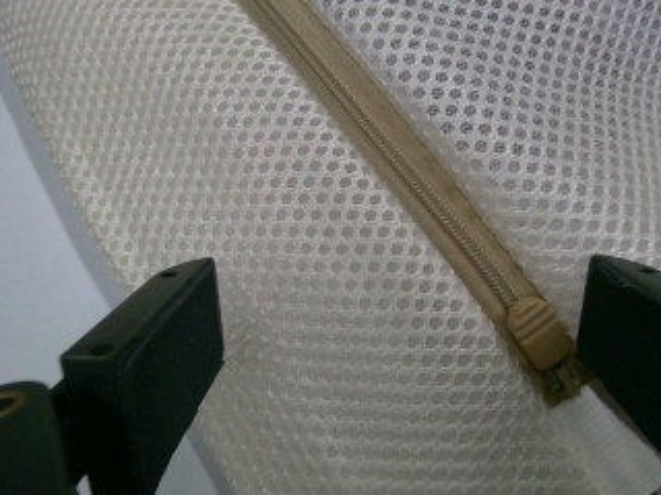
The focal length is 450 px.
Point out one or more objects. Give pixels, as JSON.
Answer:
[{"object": "mesh", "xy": [339, 207]}]

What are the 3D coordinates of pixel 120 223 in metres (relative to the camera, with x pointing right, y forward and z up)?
(-0.056, 0.123, 0.006)

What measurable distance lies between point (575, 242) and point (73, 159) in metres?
0.14

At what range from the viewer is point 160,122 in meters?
0.12

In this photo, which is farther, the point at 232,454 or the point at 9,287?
the point at 9,287

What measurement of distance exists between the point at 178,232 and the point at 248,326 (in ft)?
0.10

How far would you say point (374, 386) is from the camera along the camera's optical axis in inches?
3.95

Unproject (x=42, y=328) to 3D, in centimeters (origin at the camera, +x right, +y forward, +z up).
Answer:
(-8.0, 13.1, -2.3)

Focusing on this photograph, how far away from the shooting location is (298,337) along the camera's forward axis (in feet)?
0.35

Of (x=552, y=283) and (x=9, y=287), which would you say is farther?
(x=9, y=287)

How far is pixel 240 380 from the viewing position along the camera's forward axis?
0.355 ft

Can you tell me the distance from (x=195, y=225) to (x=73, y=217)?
4.4 cm

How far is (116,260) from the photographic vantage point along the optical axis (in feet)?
0.39

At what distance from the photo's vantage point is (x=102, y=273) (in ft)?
0.41

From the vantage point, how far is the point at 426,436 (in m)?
0.10

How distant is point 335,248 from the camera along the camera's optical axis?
10.5cm

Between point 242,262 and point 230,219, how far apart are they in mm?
12
